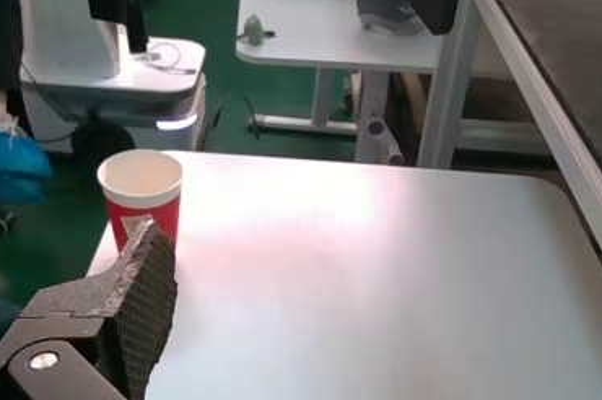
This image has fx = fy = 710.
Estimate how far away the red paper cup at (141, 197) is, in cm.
74.7
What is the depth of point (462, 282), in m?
0.764
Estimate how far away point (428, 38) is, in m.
1.578
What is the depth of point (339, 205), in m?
0.867
